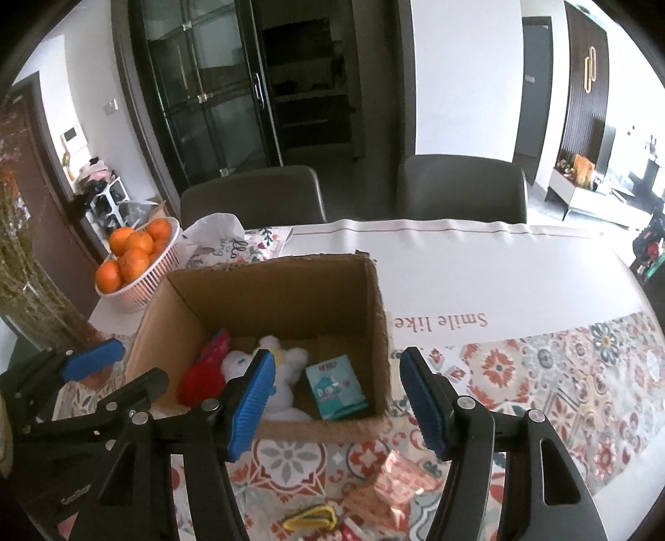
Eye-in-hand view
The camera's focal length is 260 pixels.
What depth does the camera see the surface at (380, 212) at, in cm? 168.6 cm
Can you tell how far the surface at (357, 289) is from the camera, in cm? 26.3 cm
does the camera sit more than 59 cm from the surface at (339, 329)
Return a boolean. false
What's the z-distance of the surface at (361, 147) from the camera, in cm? 137.3 cm
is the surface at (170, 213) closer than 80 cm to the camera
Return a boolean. false
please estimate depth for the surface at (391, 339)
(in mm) 342 mm
